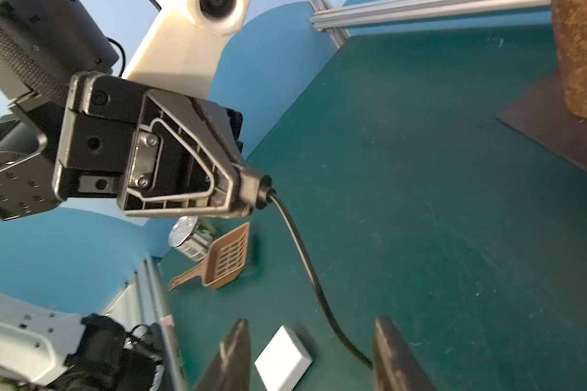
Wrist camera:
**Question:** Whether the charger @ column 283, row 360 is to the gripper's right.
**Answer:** nope

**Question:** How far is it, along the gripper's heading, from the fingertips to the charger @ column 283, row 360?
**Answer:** 171 mm

